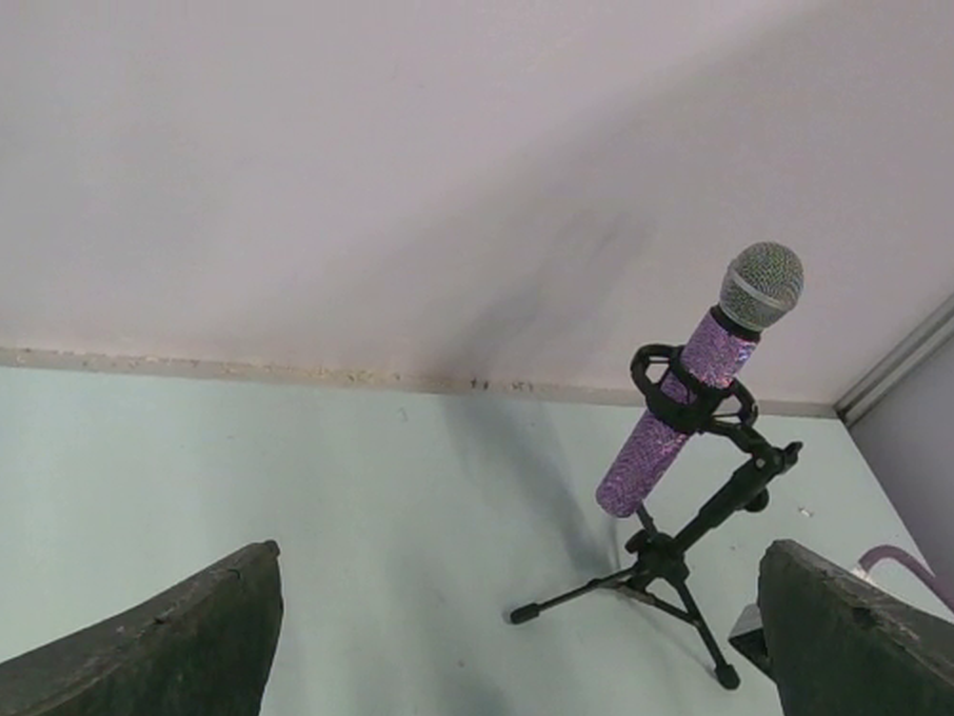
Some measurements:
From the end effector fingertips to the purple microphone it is 42.1 centimeters.
